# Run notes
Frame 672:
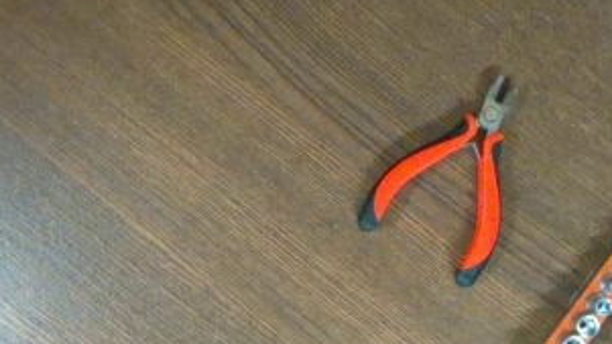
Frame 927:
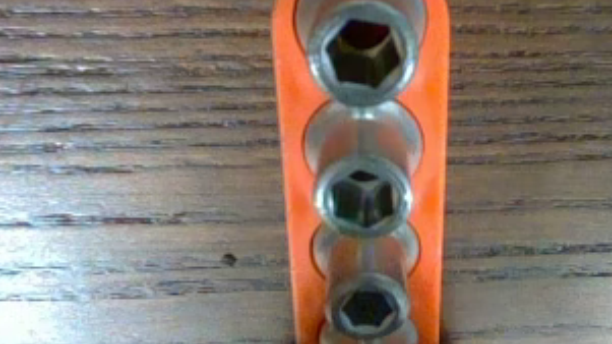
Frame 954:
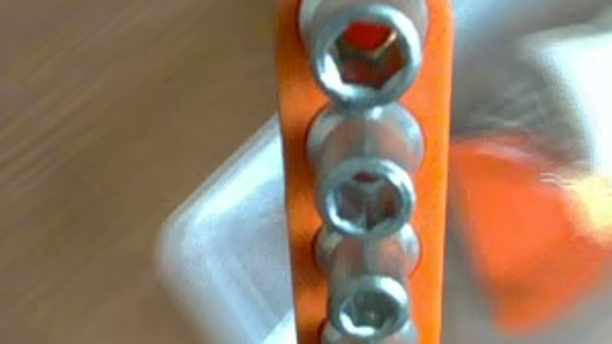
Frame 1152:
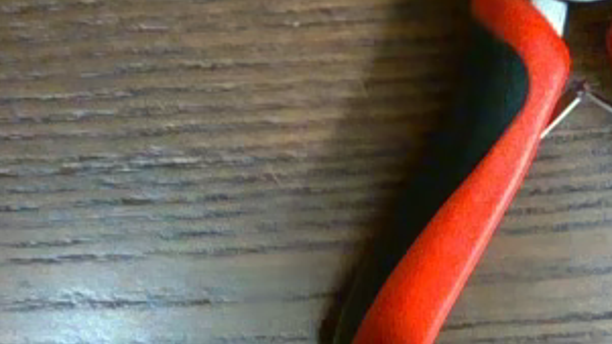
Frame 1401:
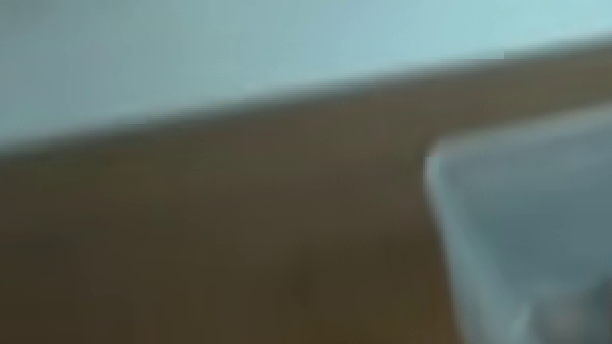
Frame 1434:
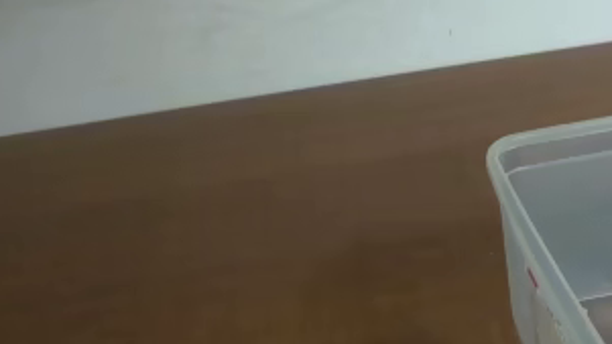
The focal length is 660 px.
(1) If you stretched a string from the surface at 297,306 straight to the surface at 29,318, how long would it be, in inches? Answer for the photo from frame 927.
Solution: From the surface at 297,306 to the surface at 29,318 it is 1.6 in.
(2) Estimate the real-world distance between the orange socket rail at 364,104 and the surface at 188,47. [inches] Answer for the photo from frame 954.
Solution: The actual distance between the orange socket rail at 364,104 and the surface at 188,47 is close to 12.0 in.
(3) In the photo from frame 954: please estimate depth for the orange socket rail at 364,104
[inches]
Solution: The orange socket rail at 364,104 sits 2.4 in from the camera.
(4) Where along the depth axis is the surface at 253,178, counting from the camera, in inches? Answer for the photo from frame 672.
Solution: The surface at 253,178 is at a depth of 14.0 in.
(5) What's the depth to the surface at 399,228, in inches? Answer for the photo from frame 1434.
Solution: The range from the camera to the surface at 399,228 is 16.4 in.
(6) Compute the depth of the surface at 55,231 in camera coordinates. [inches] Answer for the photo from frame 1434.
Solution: Looking through the camera, the surface at 55,231 is about 19.1 in away.
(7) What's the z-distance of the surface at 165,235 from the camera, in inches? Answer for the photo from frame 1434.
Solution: The depth of the surface at 165,235 is 18.0 in.
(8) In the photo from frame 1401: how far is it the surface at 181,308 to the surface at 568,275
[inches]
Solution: Measured point to point, the surface at 181,308 and the surface at 568,275 are 8.5 in apart.
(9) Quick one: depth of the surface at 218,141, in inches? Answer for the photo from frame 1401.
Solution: The distance between the lens and the surface at 218,141 is 22.7 in.
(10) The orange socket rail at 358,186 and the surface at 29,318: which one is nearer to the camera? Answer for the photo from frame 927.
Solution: For the orange socket rail at 358,186 versus the surface at 29,318, closer to the camera is the orange socket rail at 358,186.
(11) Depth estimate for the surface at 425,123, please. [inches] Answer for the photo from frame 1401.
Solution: The surface at 425,123 is at a depth of 21.3 in.
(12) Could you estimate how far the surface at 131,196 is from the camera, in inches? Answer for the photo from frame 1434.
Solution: Measured from the camera, the surface at 131,196 is 20.1 in away.
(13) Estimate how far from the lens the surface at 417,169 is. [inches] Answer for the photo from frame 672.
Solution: In camera coordinates, the surface at 417,169 has a depth of 13.5 in.
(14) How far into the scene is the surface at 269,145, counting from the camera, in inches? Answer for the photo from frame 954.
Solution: The camera is separated from the surface at 269,145 by 13.6 in.
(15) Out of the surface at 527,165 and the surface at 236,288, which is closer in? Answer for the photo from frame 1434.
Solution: Comparing the surface at 527,165 with the surface at 236,288, the nearer to the camera is the surface at 527,165.
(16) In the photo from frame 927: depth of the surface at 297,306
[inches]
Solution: Judging by eye, the surface at 297,306 is 3.0 in from the camera.
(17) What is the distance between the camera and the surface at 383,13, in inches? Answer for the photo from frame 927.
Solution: From where the picture was taken, the surface at 383,13 is about 2.3 in away.
